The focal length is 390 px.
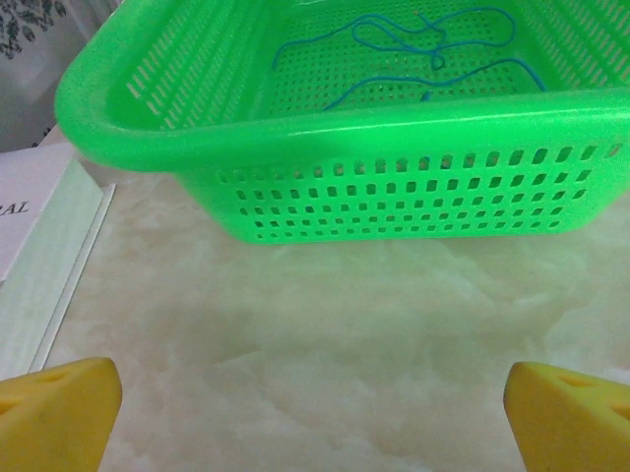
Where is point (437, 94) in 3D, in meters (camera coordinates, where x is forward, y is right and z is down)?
(0.259, 0.087, -0.097)

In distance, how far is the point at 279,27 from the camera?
13.97 inches

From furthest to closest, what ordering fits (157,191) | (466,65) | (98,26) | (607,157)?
(98,26) > (466,65) > (157,191) > (607,157)

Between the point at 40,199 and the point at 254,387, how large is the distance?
0.484 feet

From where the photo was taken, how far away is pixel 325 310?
0.178 m

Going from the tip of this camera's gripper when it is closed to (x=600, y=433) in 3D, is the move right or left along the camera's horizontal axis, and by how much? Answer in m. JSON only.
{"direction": "right", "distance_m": 0.049}

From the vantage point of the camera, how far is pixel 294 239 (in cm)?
19.3

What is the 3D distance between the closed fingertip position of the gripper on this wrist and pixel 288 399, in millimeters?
69

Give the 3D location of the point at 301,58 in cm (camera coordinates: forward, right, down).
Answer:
(32.0, -0.6, -15.0)

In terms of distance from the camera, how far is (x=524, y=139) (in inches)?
3.88

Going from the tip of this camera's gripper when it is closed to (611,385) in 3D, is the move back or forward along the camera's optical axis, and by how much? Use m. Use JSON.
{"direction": "back", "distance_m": 0.017}

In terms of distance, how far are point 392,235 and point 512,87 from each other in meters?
0.151

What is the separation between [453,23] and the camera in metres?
0.316

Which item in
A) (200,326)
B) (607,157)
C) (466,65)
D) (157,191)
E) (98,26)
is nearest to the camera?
(607,157)

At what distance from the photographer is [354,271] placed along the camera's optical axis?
188 millimetres

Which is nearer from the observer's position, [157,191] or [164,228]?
[164,228]

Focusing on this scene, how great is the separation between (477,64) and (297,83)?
131 millimetres

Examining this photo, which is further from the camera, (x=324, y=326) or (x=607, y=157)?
(x=324, y=326)

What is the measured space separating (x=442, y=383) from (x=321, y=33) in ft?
1.017

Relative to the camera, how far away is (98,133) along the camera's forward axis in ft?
0.409

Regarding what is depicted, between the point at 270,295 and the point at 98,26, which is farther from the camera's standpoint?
the point at 98,26

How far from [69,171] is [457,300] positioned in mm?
216

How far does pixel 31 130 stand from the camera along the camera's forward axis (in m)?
0.383

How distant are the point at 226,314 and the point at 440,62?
0.774ft

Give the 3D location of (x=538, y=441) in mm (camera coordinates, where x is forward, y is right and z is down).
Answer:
(82, 49, 43)

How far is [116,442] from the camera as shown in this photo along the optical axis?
0.156 m

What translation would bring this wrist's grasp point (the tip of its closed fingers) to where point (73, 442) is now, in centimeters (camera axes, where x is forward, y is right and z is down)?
(-1.5, -4.9, 0.7)
